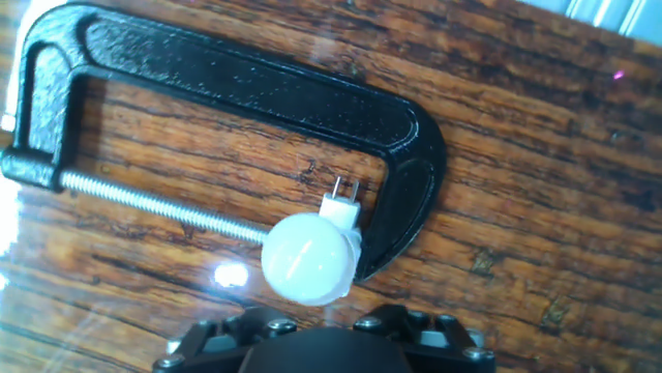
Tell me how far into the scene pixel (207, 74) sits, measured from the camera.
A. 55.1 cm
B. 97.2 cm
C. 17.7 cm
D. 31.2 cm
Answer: D
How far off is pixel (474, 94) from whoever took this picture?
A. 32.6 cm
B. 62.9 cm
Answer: A
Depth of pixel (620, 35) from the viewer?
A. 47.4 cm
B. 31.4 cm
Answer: B
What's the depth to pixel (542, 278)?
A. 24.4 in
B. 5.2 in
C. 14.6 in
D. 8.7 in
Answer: C
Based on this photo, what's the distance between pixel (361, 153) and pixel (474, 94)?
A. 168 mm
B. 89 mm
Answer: B
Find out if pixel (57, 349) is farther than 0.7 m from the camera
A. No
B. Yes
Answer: A
